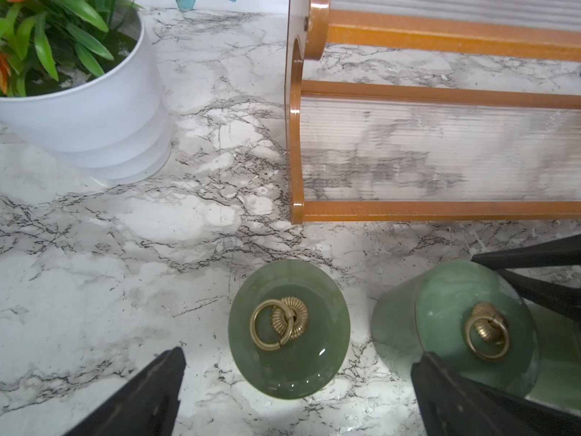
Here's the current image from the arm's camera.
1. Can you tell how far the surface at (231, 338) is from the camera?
14.2 cm.
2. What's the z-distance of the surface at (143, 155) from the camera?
23.4 cm.
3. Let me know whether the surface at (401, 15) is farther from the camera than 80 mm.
Yes.
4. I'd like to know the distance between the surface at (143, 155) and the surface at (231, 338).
18.4 cm.
